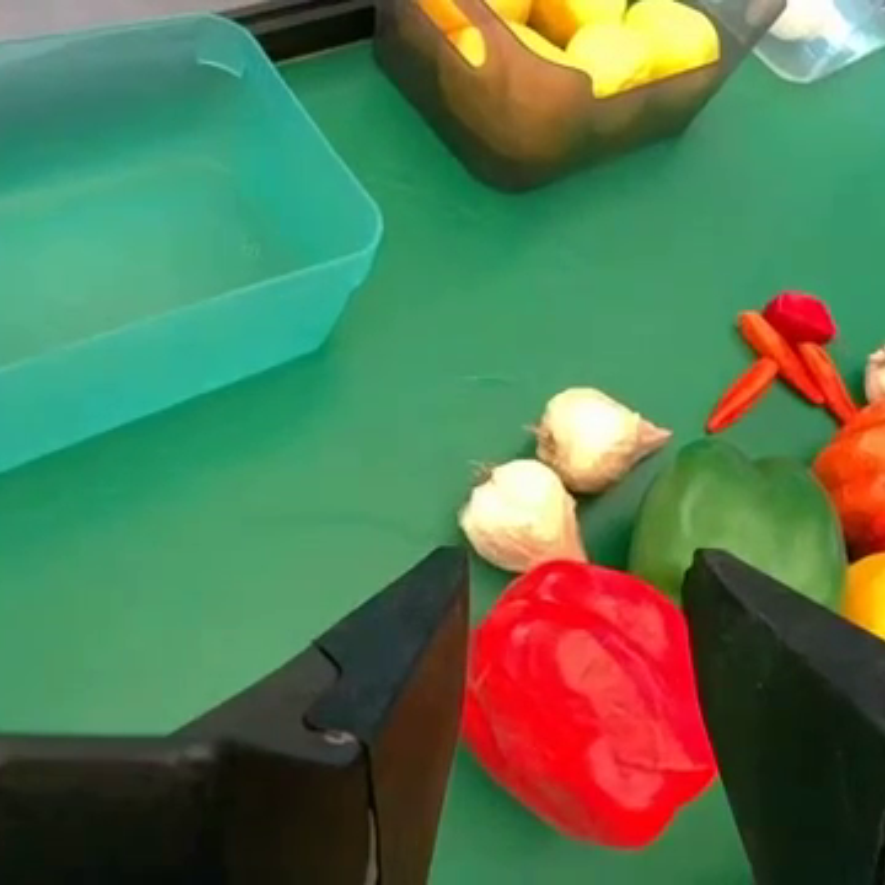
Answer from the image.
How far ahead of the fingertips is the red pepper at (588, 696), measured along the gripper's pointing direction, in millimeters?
about 89mm
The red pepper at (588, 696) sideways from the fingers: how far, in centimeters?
right by 1.9cm
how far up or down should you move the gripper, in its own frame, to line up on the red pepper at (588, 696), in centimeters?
down by 8.5cm
